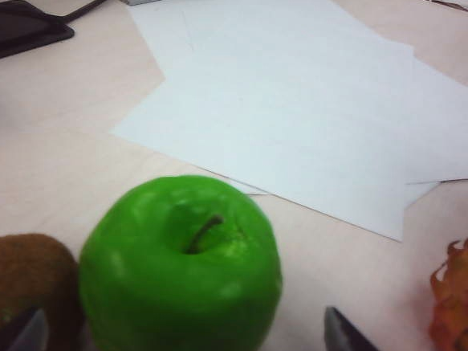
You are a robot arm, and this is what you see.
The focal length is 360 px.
Is the separation between the apple at [181, 281] and the tool tip below 56 millimetres?
A. No
B. Yes
B
